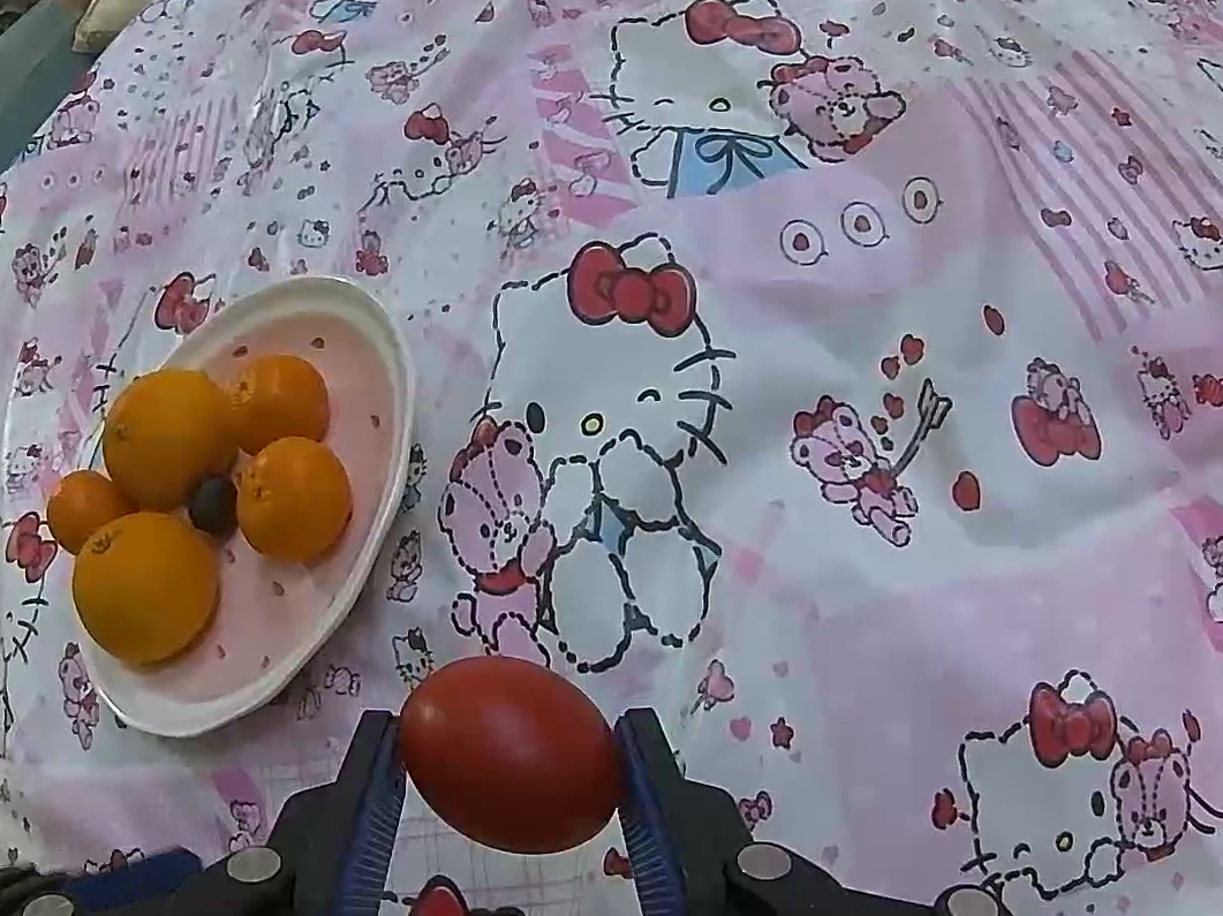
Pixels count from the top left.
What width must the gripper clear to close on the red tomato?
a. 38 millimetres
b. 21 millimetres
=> a
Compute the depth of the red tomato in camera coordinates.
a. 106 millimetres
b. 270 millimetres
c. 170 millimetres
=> a
